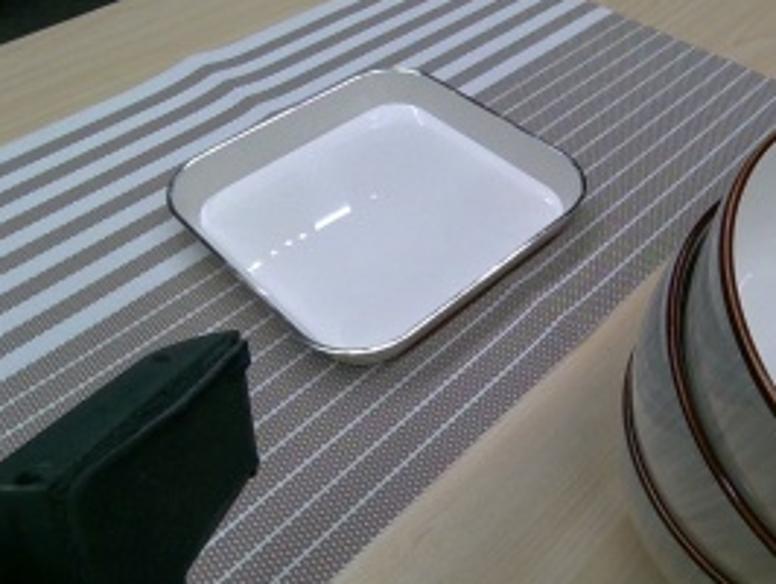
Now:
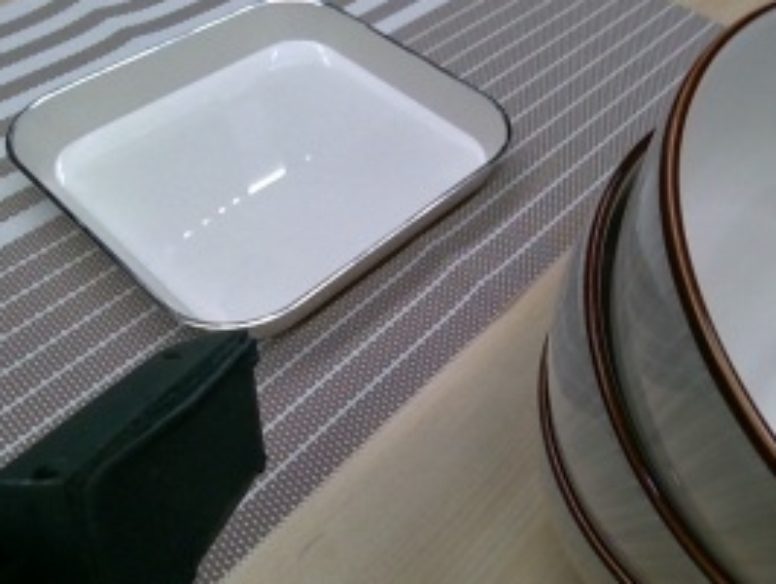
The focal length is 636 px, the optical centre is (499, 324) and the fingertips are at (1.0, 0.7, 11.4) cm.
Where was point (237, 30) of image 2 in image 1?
[344, 97]
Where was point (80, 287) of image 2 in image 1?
[224, 317]
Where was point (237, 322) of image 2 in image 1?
[358, 348]
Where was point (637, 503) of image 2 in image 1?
[707, 489]
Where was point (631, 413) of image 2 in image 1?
[702, 420]
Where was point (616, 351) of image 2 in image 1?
[690, 373]
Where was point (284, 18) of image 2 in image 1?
[382, 86]
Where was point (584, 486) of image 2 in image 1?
[663, 479]
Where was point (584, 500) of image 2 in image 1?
[663, 491]
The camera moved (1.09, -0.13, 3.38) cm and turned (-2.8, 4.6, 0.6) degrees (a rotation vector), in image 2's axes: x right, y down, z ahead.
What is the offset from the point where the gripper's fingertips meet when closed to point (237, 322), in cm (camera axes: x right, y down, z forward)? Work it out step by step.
Match in image 1: (358, 348)
Lens distortion: small
Without the rotation = (358, 348) rotated by (2.8, -4.6, -0.6) degrees = (304, 319)
Parallax in x = 304 - 237 = 67 px
Pixels from centre = 304 - 499 = -195 px
Depth = (focal length * move right - pixels from centre * move ahead) / parallax = (636 * 1.09 - (-195) * 3.38) / 67 = (693.24 - (-659.1)) / 67 = 1352.34 / 67 = 20.2 cm
Right of the camera = (x - centre x) * depth / focal length = (237 - 499) * 20.2 / 636 = -8.3 cm
Down from the camera = (y - centre y) * depth / focal length = (322 - 324) * 20.2 / 636 = -0.1 cm
Offset = (right, down, depth) - fingertips = (-8.3, -0.1, 20.2) - (1.0, 0.7, 11.4) = (-9.3, -0.8, 8.8) cm
Between the fingers? no
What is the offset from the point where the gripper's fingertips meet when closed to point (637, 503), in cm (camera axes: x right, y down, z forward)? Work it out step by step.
Match in image 1: (707, 489)
Lens distortion: small
Without the rotation = (707, 489) rotated by (2.8, -4.6, -0.6) degrees = (651, 451)
Parallax in y = 451 - 503 = -52 px
Pixels from centre = 451 - 324 = 127 px
Depth = (focal length * move down - pixels from centre * move ahead) / parallax = (636 * (-0.13) - 127 * 3.38) / (-52) = (-82.68 - 429.26) / (-52) = -511.94 / (-52) = 9.8 cm
Right of the camera = (x - centre x) * depth / focal length = (637 - 499) * 9.8 / 636 = 2.1 cm
Down from the camera = (y - centre y) * depth / focal length = (503 - 324) * 9.8 / 636 = 2.8 cm
Offset = (right, down, depth) - fingertips = (2.1, 2.8, 9.8) - (1.0, 0.7, 11.4) = (1.1, 2.1, -1.6) cm
Between the fingers? maybe
